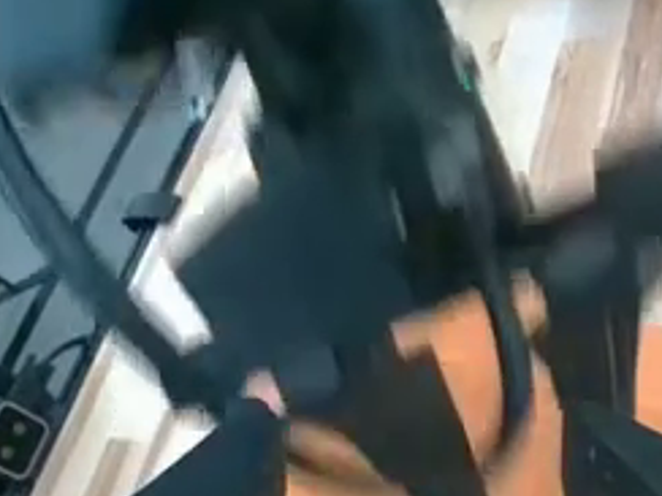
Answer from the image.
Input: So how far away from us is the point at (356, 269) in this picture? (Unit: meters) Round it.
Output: Approximately 0.19 m.
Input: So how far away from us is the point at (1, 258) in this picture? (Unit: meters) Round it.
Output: Approximately 2.90 m.
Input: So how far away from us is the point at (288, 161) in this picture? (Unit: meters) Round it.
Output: Approximately 0.18 m.
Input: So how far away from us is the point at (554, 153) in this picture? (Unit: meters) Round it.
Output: Approximately 0.54 m.
